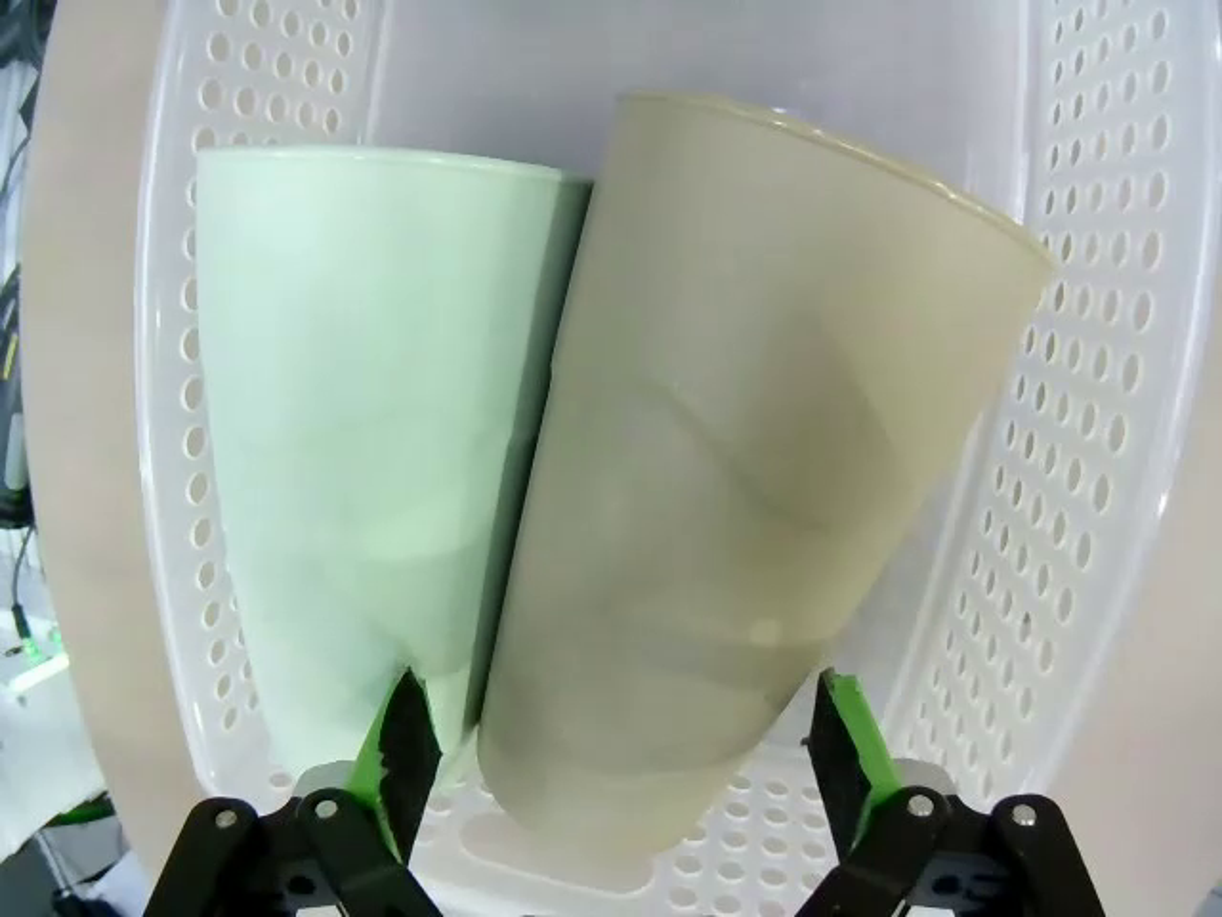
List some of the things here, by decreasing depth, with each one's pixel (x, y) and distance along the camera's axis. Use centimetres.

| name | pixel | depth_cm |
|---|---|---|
| white plastic basket | [980, 646] | 15.7 |
| light green plastic cup | [379, 327] | 10.1 |
| beige plastic cup | [778, 333] | 9.2 |

